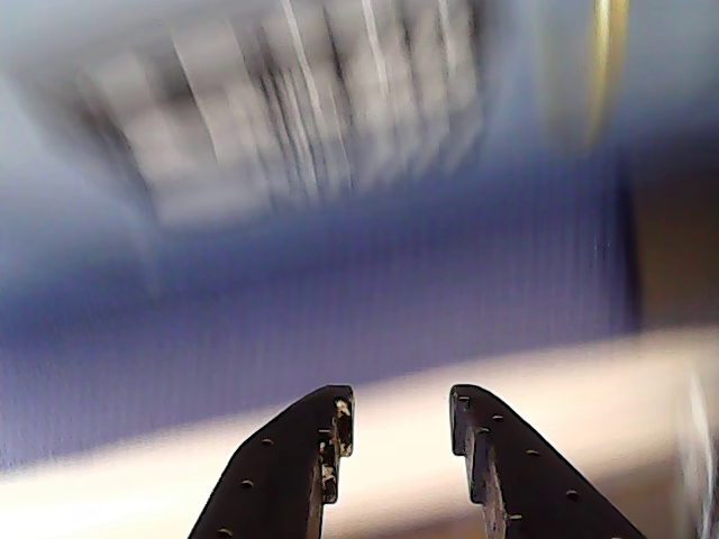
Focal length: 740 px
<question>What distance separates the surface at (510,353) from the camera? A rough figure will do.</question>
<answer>40cm</answer>
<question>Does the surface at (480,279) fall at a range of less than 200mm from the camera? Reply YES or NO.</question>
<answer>NO</answer>
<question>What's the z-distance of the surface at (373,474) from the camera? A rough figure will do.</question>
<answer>39cm</answer>
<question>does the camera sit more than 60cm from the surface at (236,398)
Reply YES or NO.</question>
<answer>NO</answer>
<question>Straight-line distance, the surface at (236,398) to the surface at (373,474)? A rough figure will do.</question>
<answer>9cm</answer>
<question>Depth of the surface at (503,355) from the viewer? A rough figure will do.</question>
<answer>40cm</answer>
